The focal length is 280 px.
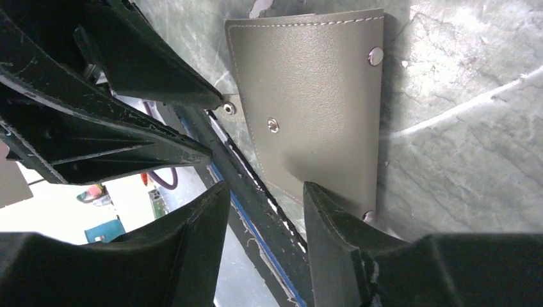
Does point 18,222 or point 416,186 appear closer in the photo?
point 416,186

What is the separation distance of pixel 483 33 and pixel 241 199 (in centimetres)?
23.7

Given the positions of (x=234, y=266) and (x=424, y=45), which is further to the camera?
(x=234, y=266)

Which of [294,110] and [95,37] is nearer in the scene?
[294,110]

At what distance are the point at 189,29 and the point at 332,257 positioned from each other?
239 mm

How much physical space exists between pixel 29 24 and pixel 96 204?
129.01 inches

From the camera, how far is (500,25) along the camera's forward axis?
0.256 feet

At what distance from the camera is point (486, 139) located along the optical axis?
9.0 centimetres

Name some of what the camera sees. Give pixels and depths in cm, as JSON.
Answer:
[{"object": "card holder", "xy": [314, 109], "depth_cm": 11.9}]

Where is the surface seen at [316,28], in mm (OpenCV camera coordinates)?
(14, -45, 101)

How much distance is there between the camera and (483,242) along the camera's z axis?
1.28 inches

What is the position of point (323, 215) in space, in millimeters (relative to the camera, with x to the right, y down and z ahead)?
(16, 22, 95)

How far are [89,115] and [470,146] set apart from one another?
151 millimetres

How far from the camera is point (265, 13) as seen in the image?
157mm

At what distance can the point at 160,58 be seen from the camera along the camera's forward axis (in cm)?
16.5

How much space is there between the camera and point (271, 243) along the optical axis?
259 mm

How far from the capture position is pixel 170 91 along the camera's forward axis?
18.4 centimetres

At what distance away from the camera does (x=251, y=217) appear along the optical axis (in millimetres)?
278
